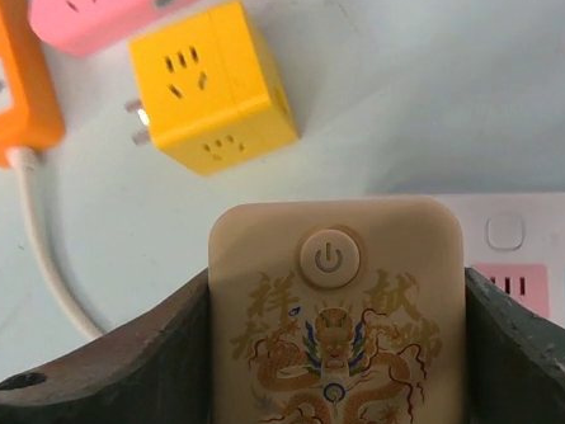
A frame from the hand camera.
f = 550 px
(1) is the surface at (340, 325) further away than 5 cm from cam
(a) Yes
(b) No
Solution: a
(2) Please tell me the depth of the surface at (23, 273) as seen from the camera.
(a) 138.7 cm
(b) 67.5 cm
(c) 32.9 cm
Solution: c
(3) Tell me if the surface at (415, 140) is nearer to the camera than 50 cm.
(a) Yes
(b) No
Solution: a
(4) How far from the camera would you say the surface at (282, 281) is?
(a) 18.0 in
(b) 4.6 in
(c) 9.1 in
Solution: b
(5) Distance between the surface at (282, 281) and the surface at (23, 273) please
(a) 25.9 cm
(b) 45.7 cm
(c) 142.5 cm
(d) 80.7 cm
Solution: a
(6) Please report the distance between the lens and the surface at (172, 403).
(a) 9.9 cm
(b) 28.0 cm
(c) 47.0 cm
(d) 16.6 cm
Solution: a
